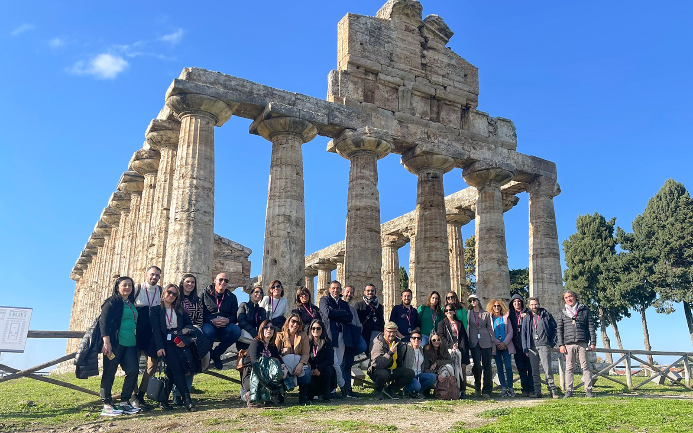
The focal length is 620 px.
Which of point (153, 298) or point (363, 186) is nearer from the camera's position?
point (153, 298)

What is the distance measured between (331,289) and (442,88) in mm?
14291

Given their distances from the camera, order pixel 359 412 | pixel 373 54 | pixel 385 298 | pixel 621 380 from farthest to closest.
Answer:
pixel 385 298, pixel 373 54, pixel 621 380, pixel 359 412

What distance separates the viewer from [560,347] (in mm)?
13102

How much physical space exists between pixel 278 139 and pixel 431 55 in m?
8.15

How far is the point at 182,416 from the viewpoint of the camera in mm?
9992

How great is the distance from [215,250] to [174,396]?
21418 mm

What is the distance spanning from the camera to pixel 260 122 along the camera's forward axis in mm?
20922

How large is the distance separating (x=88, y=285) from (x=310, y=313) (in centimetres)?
3199

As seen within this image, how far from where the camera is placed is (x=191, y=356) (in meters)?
10.8

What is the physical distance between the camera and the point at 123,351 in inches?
411

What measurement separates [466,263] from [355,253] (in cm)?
2636

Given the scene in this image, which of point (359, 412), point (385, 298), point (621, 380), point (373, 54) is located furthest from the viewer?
point (385, 298)

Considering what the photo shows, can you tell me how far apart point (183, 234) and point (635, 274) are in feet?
125

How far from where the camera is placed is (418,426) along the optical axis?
922 cm

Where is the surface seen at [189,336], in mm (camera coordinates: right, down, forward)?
(-2740, 2090, 10734)

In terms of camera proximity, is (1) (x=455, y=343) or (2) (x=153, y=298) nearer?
(2) (x=153, y=298)

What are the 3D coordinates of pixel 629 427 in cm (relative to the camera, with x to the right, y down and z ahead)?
(425, 317, 924)

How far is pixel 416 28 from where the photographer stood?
2495cm

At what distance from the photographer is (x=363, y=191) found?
21.9 metres

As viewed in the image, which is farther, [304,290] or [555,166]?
[555,166]

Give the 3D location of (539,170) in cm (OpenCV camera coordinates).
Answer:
(834, -200, 2666)

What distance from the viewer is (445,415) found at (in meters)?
10.3
